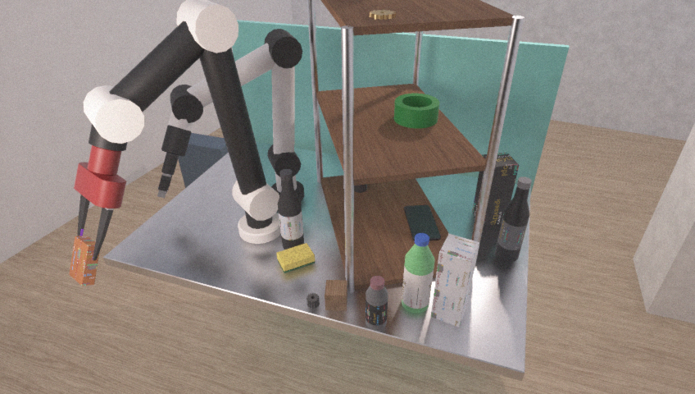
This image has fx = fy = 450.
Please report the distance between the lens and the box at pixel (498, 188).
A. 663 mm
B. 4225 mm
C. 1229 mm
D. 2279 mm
C. 1229 mm
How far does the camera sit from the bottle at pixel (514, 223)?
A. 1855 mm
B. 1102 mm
B. 1102 mm
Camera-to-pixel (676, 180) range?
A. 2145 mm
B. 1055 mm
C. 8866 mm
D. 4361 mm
A. 2145 mm
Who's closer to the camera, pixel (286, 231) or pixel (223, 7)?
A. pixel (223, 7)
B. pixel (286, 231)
A. pixel (223, 7)
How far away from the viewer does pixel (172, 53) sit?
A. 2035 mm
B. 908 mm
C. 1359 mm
B. 908 mm
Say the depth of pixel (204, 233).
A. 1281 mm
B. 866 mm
A. 1281 mm
